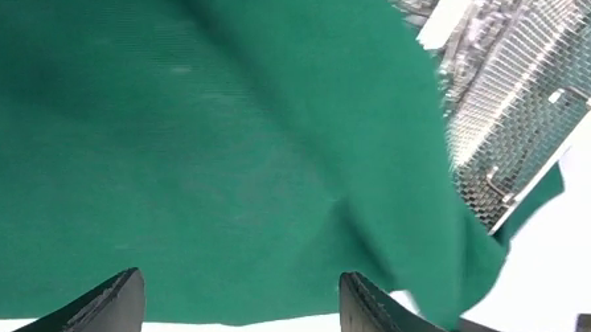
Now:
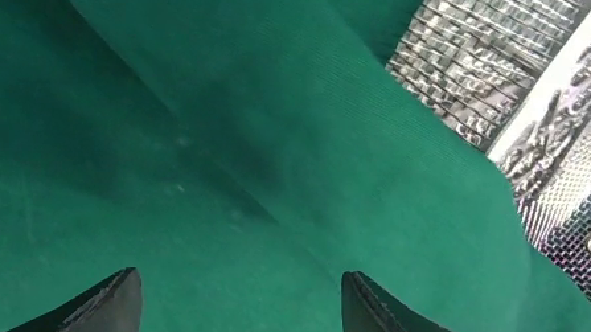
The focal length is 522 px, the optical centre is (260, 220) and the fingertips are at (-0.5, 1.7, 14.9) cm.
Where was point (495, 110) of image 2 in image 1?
[417, 5]
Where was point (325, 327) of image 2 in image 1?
[292, 218]
